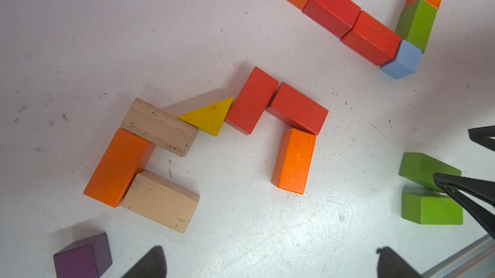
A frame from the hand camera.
<question>Compute the displacement from the fingertips to the purple cube at pixel 82,261 in the end-effector frame. (in meters) Just the number. Positive means right and up and forward.</question>
<answer>[-0.153, -0.095, 0.066]</answer>
